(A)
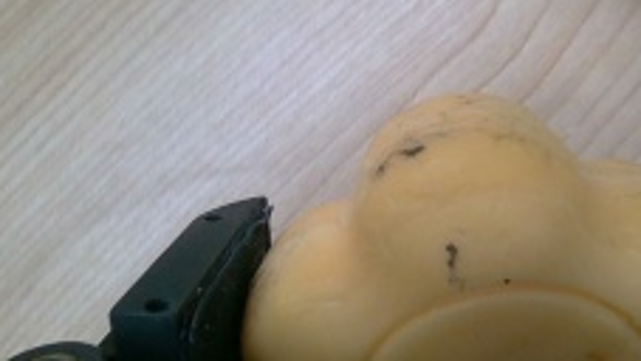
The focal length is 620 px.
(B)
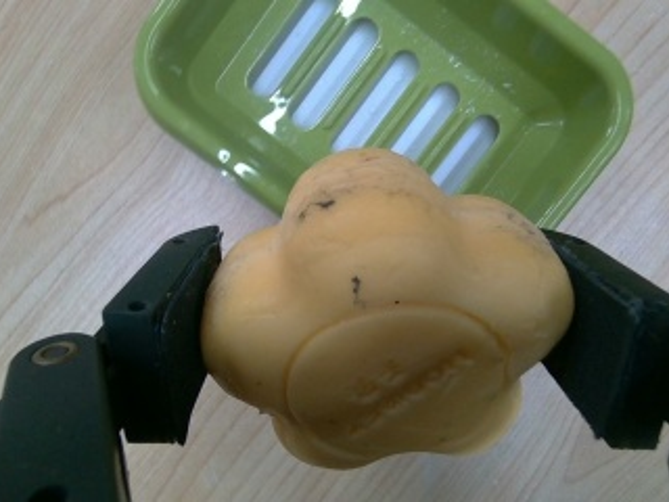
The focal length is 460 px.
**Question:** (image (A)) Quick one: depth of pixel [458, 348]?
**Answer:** 2.4 inches.

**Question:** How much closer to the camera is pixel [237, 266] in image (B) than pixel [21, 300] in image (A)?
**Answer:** 3.7 inches.

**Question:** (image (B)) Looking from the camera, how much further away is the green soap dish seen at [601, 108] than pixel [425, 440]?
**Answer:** 2.4 inches.

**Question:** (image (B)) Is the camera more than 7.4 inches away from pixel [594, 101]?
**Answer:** Nope.

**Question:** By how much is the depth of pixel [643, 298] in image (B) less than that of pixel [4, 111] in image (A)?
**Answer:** 4.0 inches.

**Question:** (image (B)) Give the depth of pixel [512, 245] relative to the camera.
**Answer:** 2.7 inches.

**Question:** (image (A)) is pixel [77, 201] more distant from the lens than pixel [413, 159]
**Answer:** Yep.

